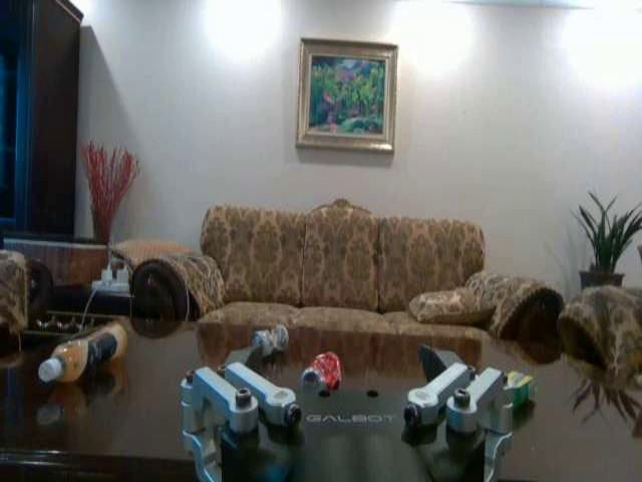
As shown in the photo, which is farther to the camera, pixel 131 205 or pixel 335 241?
pixel 131 205

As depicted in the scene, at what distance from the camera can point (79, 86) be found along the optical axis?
2632 mm

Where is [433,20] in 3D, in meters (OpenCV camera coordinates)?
(0.889, -1.363, 2.645)

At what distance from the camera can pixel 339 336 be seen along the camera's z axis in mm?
1195

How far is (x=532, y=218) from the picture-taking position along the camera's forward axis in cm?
262.6

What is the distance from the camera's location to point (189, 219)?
264.1cm

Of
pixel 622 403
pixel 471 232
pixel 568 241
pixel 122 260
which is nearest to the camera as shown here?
pixel 622 403

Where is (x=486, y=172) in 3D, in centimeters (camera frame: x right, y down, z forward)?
(131.0, -43.5, 263.6)

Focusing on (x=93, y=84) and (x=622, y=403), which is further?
(x=93, y=84)

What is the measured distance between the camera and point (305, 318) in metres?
1.748

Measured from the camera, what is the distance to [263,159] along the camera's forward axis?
265.0cm

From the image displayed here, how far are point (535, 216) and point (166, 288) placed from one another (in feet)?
8.952

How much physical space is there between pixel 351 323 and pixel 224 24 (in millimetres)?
2131

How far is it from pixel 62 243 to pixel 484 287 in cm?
247.7

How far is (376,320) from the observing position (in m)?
1.857

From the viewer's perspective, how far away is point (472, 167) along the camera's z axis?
2638 millimetres

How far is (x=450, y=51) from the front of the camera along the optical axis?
8.672 ft

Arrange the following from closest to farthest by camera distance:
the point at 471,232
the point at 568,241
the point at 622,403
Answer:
the point at 622,403
the point at 471,232
the point at 568,241

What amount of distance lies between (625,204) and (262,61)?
305.9 centimetres

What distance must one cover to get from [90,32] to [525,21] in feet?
11.664

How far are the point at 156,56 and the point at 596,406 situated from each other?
3.111 metres

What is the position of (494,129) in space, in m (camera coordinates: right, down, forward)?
(1.376, -0.698, 2.636)

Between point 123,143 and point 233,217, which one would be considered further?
point 123,143
